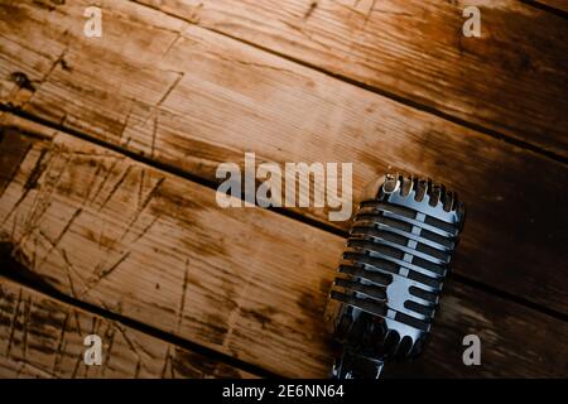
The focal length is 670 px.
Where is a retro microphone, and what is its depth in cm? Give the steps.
Location: (391, 273)
Edges: (356, 376), (424, 182)
Size in pixels = sqrt((424 - 356)**2 + (376 - 182)**2) = 206 px
Real size ~ 15.5 cm
Depth = focal length * real size / size in pixels = 670 * 15.5 / 206 = 50.4 cm
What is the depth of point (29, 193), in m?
0.614
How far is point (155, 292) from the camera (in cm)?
60.7
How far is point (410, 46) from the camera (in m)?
0.640
